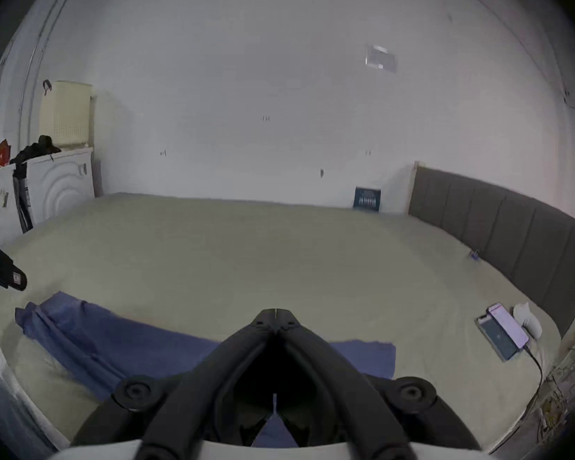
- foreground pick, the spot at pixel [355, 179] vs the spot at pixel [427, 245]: the spot at pixel [427, 245]
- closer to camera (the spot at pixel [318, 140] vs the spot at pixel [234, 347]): the spot at pixel [234, 347]
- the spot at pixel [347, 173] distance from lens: 44.2 in
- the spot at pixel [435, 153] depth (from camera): 42.1 in
